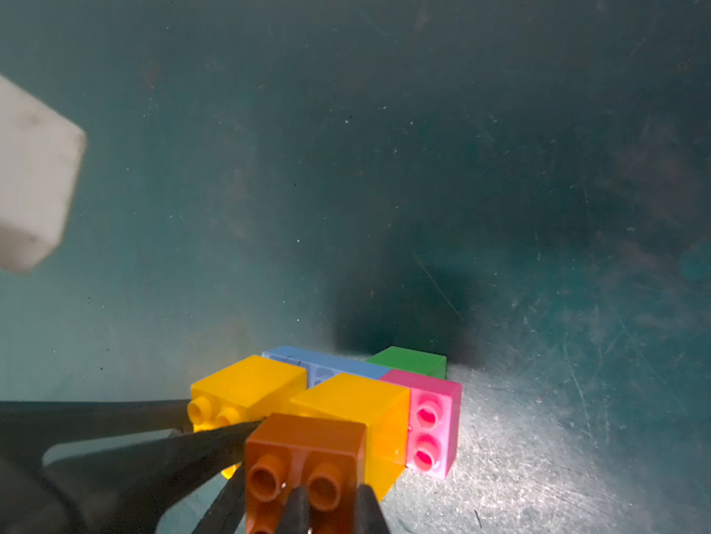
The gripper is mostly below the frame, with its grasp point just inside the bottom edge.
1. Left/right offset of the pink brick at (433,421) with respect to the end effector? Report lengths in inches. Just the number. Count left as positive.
-1.6
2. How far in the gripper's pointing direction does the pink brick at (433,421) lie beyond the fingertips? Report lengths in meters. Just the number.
0.039
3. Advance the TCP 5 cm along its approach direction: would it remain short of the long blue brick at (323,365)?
Yes
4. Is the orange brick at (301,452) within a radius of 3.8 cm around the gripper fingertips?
Yes
